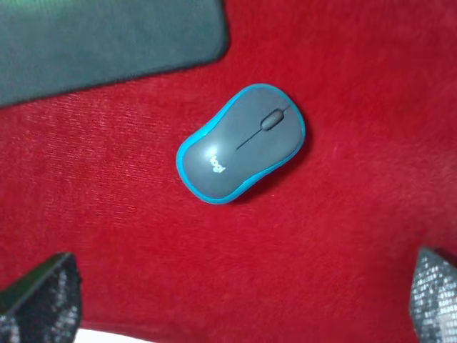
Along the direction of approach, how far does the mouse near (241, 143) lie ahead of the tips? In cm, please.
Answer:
17.9 centimetres more.
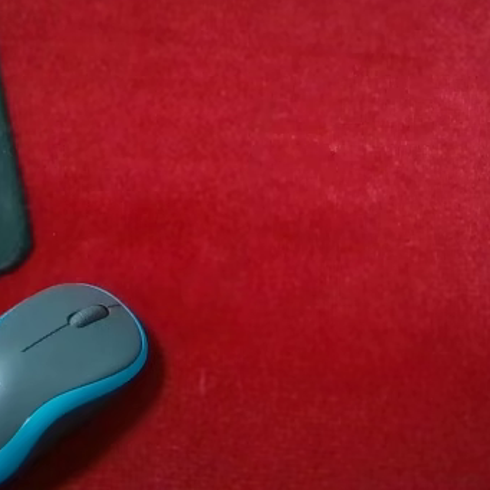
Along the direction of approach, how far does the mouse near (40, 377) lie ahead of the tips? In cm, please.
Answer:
18.7 centimetres more.
